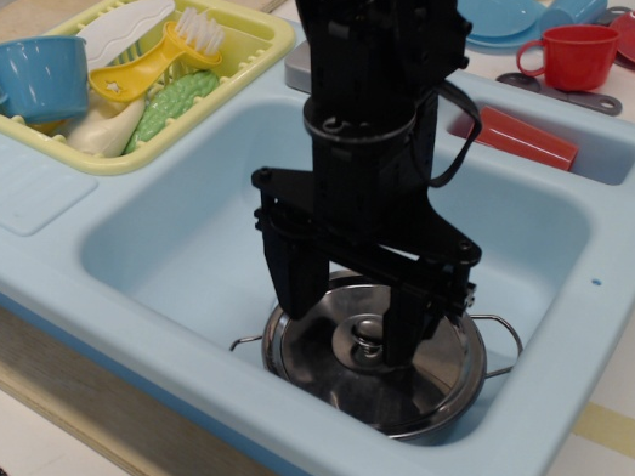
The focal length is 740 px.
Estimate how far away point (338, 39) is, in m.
0.236
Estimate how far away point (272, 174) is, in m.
0.312
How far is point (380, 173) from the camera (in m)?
0.261
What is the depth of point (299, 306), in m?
0.337
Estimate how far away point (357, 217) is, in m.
0.276
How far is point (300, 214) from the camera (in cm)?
31.4
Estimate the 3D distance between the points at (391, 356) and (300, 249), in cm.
5.9
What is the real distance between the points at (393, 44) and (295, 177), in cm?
8.8
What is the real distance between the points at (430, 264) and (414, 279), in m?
0.009
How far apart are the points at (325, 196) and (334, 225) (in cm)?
1.2
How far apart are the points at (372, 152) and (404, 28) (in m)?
0.046
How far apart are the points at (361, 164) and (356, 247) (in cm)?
5.0
